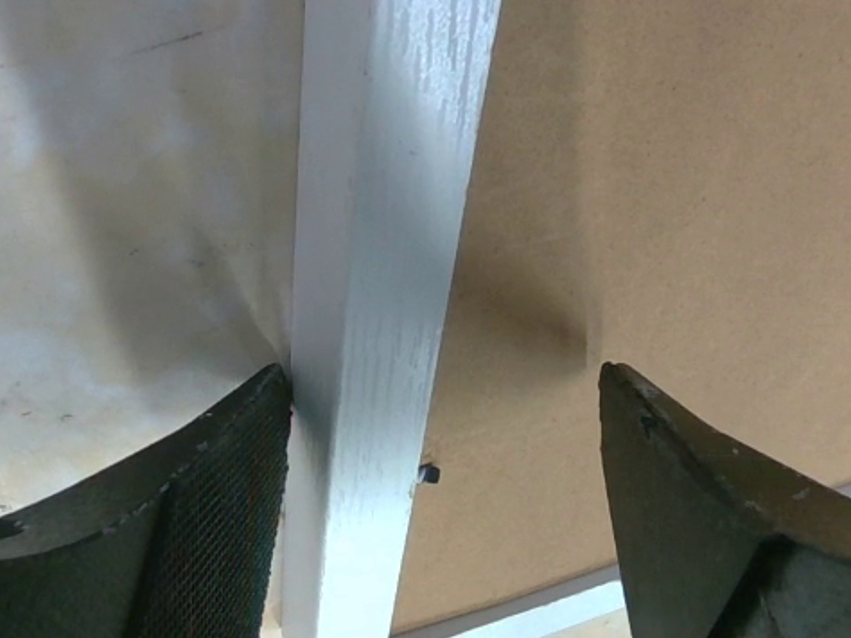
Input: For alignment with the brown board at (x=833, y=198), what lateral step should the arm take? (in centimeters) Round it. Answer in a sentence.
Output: Compared with the fingertips, the brown board at (x=833, y=198) sits off to the side by 8 cm to the right.
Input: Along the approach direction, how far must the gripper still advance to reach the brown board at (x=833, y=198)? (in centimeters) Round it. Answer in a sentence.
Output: The approach depth from the fingertips to the brown board at (x=833, y=198) is about 4 cm.
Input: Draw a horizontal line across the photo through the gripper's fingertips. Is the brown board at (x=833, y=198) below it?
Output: No.
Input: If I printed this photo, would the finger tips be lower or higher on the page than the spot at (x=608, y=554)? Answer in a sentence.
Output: The finger tips are higher in the photo.
